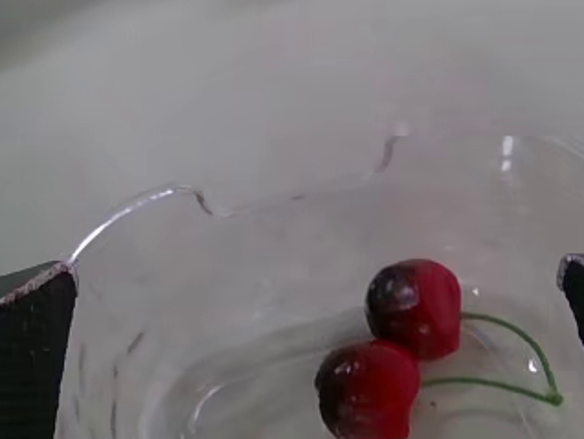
Prompt: The spot at (x=118, y=373) is how far from the spot at (x=153, y=366) in cm?
Response: 1.2 cm.

Prompt: How much distance separates the camera from the spot at (x=109, y=81)?
A) 12.0 cm
B) 19.4 cm
C) 51.3 cm
D) 31.6 cm
Response: D

Prompt: How much larger is the depth of the spot at (x=261, y=160) than that of the spot at (x=153, y=366)?
A) 4.5 cm
B) 9.2 cm
C) 2.2 cm
Response: A

Prompt: I'd like to know the distance between the spot at (x=228, y=384) and the spot at (x=493, y=112).
A) 8.2 cm
B) 14.6 cm
Response: B

Prompt: Looking at this photo, is the spot at (x=493, y=112) or the spot at (x=118, y=373) farther from where the picture was taken?
A) the spot at (x=493, y=112)
B) the spot at (x=118, y=373)
Response: A

Prompt: I want to know how far the spot at (x=471, y=83) is from the camera.
A) 15.8 cm
B) 29.7 cm
Response: B

Prompt: Say the depth of the spot at (x=228, y=384).
A) 95.1 cm
B) 11.5 cm
C) 23.2 cm
D) 47.0 cm
Response: C

